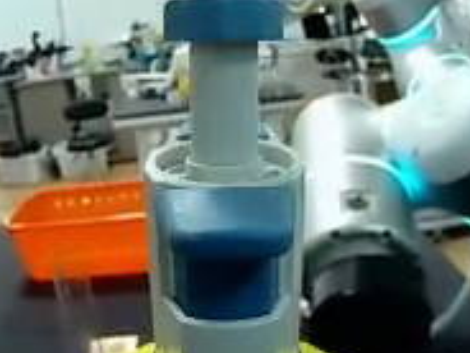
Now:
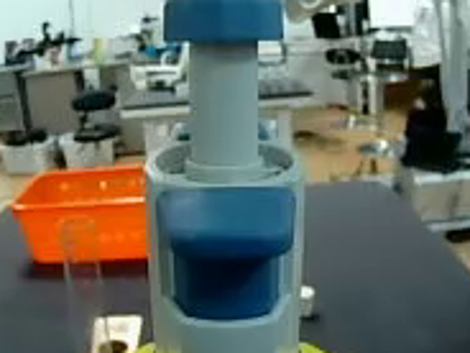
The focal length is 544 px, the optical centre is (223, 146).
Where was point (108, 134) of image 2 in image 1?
[101, 142]
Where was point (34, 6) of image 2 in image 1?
[23, 16]
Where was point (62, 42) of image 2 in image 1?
[52, 51]
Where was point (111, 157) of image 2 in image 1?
[104, 165]
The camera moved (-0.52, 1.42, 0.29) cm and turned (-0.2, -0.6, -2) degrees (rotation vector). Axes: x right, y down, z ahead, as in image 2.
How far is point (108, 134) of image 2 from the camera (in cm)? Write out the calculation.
Same point in image 1: (101, 142)
Lens distortion: small
With the camera's turn undone = (101, 142) rotated by (0.2, 0.6, 2) degrees = (107, 136)
Disparity in y = 136 - 134 = 2 px, too small to triangulate
Depth ~ 360.3 cm
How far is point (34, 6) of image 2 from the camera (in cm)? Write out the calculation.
Same point in image 1: (23, 16)
Lens distortion: too large to triangulate
Depth ~ 529.4 cm
